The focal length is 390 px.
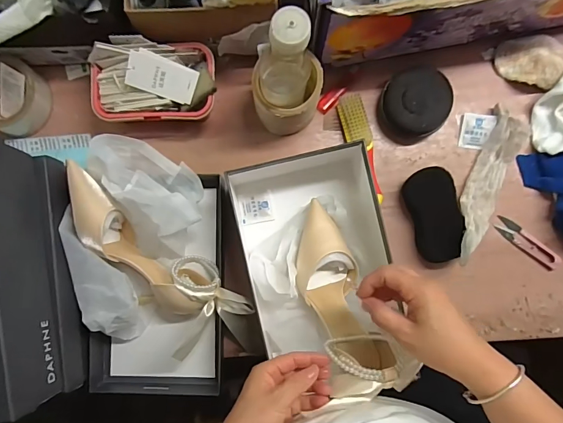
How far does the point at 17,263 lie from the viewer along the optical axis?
40.6 centimetres

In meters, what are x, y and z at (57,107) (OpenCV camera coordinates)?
(-0.344, -0.154, 0.591)

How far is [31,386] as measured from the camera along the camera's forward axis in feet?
1.263

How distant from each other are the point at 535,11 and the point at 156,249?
1.882 feet

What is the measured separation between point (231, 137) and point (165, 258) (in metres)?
0.202

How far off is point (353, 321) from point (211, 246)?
224 mm

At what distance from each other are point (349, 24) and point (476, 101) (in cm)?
24.1

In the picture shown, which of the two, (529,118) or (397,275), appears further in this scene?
(529,118)

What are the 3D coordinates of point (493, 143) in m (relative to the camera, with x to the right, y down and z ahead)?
(0.290, -0.088, 0.566)

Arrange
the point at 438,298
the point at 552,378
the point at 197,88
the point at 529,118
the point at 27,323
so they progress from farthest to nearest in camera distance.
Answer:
1. the point at 552,378
2. the point at 529,118
3. the point at 197,88
4. the point at 27,323
5. the point at 438,298

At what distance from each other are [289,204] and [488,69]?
0.342 m

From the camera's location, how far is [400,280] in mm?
365

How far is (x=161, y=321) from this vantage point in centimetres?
54.4

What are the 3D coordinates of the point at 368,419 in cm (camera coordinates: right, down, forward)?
(8.3, 20.3, 35.7)

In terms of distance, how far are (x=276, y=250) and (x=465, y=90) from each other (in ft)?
1.193

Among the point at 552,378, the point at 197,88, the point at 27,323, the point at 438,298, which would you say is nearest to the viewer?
the point at 438,298

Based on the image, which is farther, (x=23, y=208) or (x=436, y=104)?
(x=436, y=104)

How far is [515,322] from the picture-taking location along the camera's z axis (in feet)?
1.794

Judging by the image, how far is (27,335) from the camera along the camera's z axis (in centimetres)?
39.8

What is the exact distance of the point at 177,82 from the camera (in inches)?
20.53

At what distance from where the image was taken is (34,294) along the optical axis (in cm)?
42.2

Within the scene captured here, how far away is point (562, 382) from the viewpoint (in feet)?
3.167
